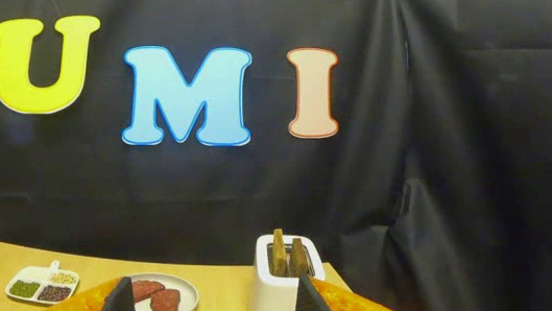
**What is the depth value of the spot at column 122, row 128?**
0.845 meters

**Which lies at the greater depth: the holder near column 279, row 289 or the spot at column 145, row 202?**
the spot at column 145, row 202

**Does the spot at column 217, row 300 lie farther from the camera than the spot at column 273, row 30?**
no

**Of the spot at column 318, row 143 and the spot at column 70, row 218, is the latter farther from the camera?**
no

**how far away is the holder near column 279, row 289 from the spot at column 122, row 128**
0.628 meters

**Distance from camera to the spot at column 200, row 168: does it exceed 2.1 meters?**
no

